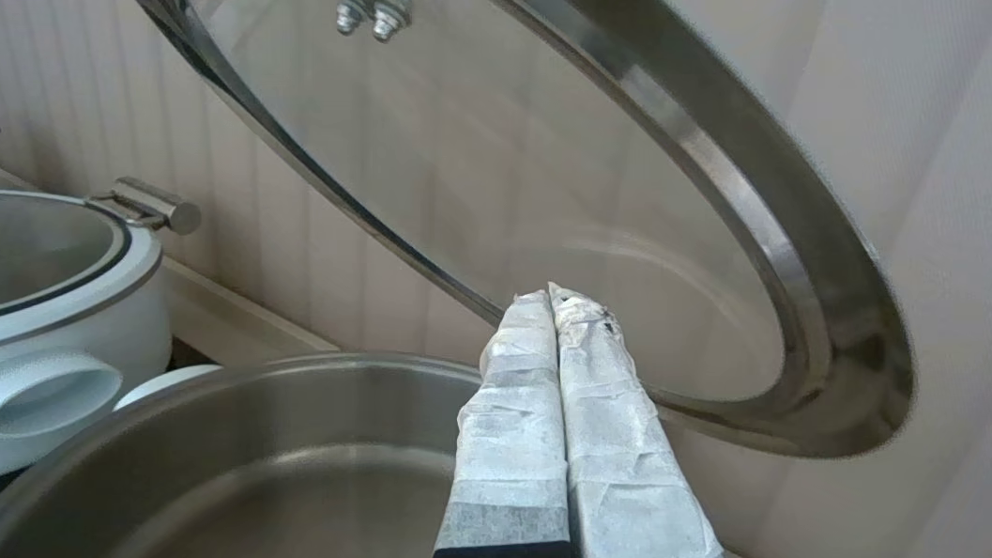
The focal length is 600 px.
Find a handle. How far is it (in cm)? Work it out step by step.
Location: (28, 396)
Opposite edges: (32, 353), (55, 430)
Size in pixels = sqrt((55 - 32)^2 + (430 - 353)^2) = 80 px
Actual size: about 5.2 cm
Depth = focal length * actual size / size in pixels = 600 * 5.2 / 80 = 39.0 cm
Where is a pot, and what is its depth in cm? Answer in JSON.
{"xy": [129, 523], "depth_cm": 32.4}
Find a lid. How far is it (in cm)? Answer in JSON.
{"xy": [3, 249], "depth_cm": 53.7}
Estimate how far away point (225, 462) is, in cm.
37.8
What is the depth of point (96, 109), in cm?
65.6
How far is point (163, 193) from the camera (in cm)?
58.0
